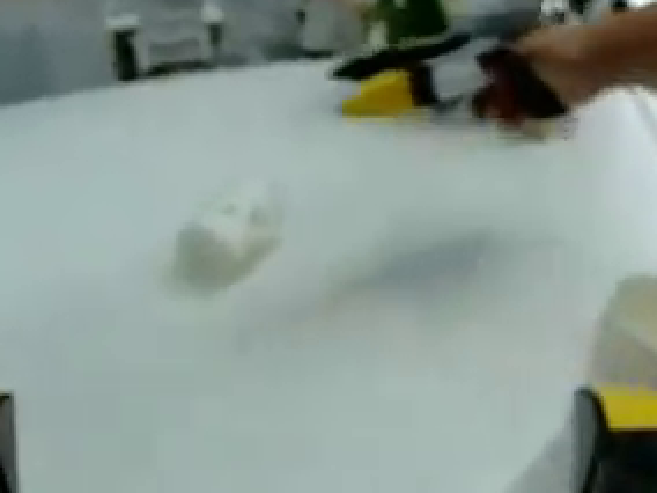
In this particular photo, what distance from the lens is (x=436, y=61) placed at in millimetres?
326

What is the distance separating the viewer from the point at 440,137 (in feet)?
2.605

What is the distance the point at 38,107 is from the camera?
33.02 inches

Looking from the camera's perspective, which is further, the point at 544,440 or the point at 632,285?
the point at 544,440

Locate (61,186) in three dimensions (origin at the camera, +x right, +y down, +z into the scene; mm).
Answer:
(-322, -67, 530)

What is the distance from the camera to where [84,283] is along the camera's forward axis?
1.220ft

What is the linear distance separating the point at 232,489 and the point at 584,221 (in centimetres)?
50.0

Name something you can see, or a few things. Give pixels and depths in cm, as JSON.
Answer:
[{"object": "upright cup", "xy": [655, 336], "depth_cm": 18.9}]

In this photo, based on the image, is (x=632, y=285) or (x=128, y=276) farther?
(x=128, y=276)

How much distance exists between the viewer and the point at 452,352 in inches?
13.35

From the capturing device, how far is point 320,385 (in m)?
0.306

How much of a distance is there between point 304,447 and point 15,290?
0.881 feet

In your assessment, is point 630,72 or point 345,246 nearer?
point 630,72

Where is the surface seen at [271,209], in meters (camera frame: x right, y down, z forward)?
(-0.048, -0.032, 0.421)

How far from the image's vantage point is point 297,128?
0.778m

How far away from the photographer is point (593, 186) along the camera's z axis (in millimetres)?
650

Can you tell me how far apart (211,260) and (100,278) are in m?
0.099

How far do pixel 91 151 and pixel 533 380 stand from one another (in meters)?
0.620
